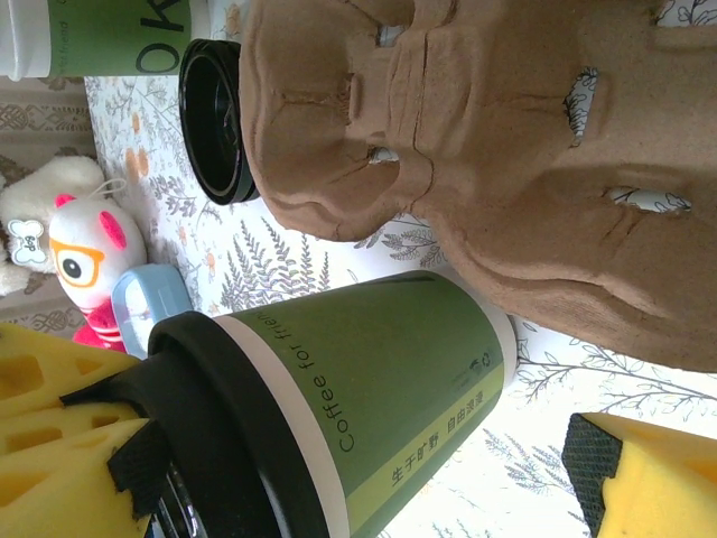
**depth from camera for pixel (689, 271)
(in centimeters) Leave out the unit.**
9.9

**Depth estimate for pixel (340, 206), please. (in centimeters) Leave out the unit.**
16.6

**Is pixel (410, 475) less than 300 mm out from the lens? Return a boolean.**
true

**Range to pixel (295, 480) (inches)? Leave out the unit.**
3.6

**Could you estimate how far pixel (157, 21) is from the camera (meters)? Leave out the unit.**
0.268

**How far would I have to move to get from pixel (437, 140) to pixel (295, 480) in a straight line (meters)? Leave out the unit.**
0.094

